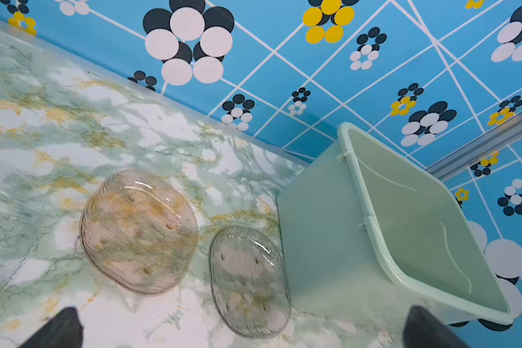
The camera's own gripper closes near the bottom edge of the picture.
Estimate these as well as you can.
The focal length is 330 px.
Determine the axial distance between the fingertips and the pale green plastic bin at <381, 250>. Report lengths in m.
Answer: That'd be 0.235 metres.
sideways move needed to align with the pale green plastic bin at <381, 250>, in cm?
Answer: Something like 17.7 centimetres right.
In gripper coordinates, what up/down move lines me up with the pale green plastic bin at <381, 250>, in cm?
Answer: Go 20.4 centimetres down.
